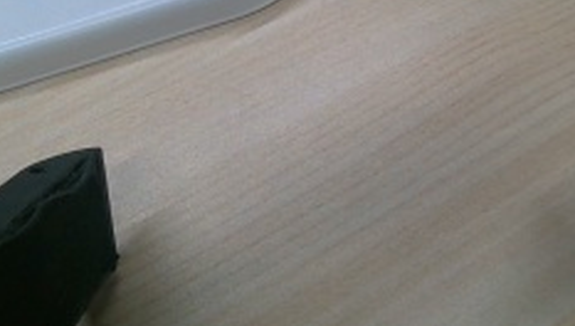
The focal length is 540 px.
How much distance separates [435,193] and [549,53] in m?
0.044

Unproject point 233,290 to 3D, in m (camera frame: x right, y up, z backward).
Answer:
(-0.010, -0.023, -0.096)

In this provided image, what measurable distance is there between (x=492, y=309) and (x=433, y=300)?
1.0 centimetres

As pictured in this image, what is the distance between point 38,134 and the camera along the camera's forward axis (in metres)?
0.111

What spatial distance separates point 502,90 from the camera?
0.111m

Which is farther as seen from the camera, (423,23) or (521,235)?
(423,23)

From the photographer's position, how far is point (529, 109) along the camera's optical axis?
0.357ft

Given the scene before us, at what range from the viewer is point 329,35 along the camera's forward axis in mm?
119

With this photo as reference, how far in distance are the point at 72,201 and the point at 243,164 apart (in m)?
0.038

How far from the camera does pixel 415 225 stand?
100mm

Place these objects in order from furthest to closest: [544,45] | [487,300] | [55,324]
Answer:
[544,45]
[487,300]
[55,324]

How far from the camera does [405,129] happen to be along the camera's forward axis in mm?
108

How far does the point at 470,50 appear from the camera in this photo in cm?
11.5

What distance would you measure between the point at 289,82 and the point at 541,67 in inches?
2.16

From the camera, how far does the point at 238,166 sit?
0.349 ft

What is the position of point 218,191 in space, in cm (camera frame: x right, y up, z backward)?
(-1.3, -0.5, -10.5)

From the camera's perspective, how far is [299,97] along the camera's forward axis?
11.2cm

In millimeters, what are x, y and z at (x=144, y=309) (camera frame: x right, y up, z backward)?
(-25, -26, -96)

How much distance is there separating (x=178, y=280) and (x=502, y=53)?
0.083 meters

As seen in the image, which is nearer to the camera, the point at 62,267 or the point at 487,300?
the point at 62,267

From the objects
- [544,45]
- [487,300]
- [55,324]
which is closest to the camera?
[55,324]

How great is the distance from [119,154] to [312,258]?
0.044 metres

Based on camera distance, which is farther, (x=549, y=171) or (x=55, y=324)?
(x=549, y=171)
